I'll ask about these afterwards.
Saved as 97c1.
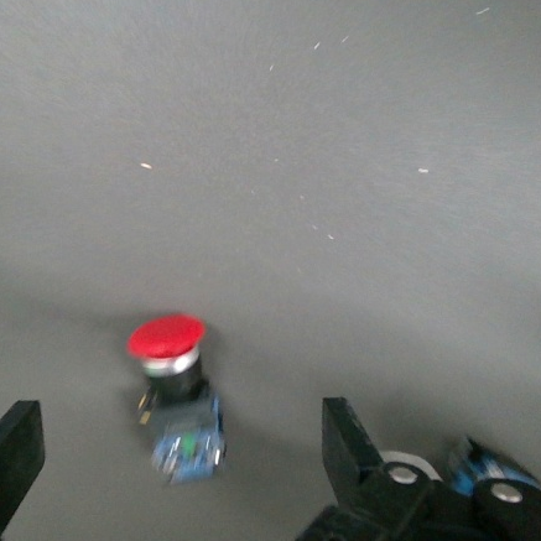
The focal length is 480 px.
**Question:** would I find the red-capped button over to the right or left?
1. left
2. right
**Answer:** 1

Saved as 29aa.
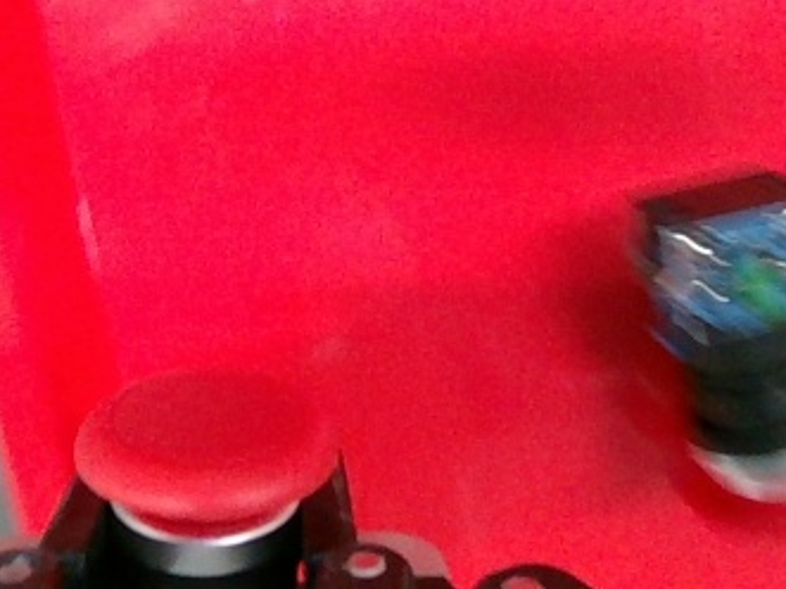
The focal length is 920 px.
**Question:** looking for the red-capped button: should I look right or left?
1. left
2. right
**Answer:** 1

